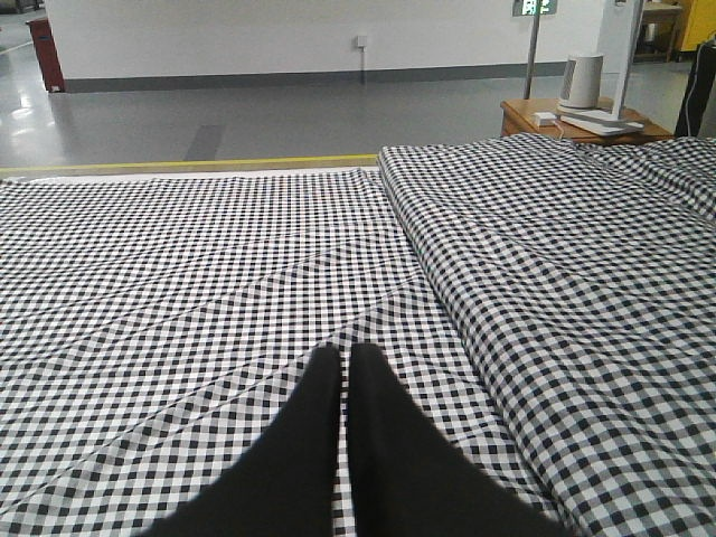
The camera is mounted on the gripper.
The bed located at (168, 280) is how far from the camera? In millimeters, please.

1003 mm.

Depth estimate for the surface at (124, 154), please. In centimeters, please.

321.7 cm.

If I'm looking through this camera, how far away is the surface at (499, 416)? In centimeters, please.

69.1 cm.

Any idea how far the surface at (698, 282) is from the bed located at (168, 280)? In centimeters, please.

84.3 cm.

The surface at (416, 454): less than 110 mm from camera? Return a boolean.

True

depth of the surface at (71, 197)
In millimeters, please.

1361 mm.

